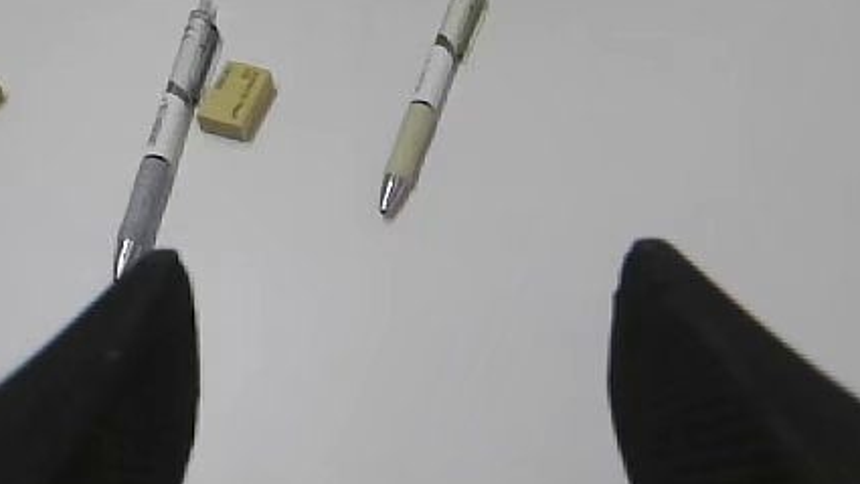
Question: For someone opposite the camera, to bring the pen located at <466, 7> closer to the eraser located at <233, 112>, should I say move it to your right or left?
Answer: Right.

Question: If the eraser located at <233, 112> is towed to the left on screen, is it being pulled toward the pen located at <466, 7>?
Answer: No.

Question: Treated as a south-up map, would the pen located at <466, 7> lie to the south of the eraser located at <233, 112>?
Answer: Yes.

